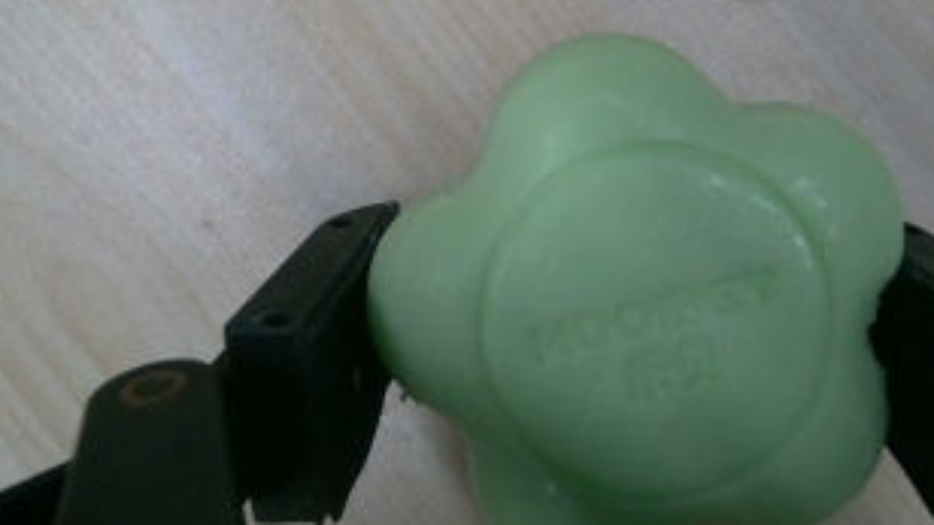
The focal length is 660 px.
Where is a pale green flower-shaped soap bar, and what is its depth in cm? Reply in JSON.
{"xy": [626, 286], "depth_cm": 6.6}
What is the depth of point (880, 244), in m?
0.075
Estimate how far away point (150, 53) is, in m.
0.103
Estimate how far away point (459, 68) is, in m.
0.104
